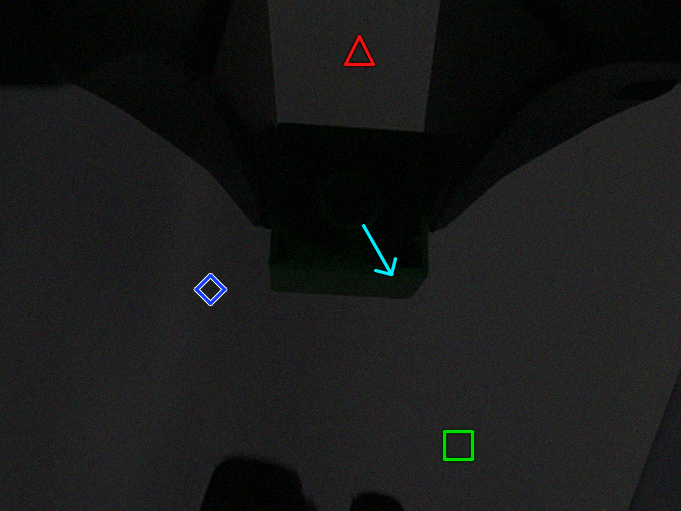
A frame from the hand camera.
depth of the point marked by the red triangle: 34 centimetres
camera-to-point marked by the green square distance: 43 centimetres
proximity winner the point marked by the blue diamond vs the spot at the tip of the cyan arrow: the spot at the tip of the cyan arrow
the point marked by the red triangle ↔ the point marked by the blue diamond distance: 14 centimetres
